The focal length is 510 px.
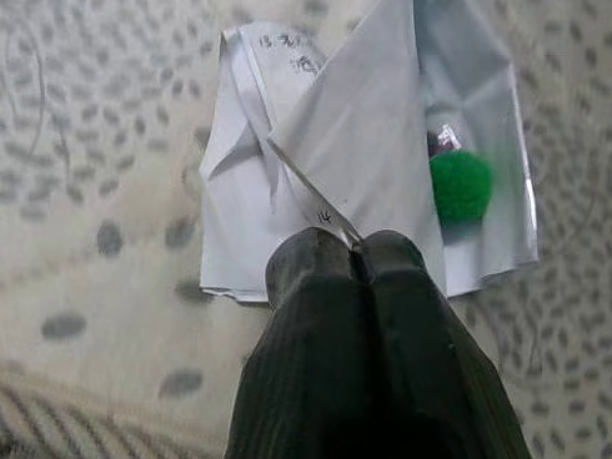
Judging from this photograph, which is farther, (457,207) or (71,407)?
(457,207)

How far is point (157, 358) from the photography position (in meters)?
0.099

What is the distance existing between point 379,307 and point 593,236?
0.097 meters

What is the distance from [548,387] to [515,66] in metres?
0.093

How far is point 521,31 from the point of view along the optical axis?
6.35 inches

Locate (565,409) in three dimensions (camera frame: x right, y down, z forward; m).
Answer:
(0.060, 0.042, 0.117)

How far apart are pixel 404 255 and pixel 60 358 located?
0.220 ft

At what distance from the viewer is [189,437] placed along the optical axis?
0.305 ft

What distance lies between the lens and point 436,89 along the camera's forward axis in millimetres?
154

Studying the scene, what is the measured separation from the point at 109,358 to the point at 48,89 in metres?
0.065

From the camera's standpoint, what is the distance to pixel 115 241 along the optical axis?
10.8cm

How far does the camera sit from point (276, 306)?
96mm

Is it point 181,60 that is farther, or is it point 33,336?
point 181,60

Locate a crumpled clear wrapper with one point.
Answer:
(389,147)

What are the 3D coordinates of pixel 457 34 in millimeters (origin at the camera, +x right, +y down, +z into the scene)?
(46, -59, 153)

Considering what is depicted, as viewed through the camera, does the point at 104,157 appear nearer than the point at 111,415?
No

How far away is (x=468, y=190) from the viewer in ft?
0.476

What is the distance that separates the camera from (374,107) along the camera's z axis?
130 millimetres
